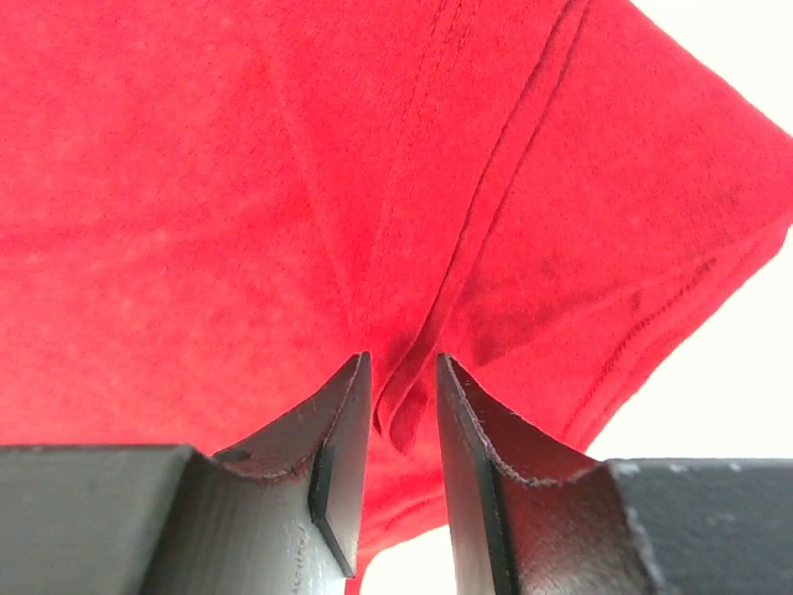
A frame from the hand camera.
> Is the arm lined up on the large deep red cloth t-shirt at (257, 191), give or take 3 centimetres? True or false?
False
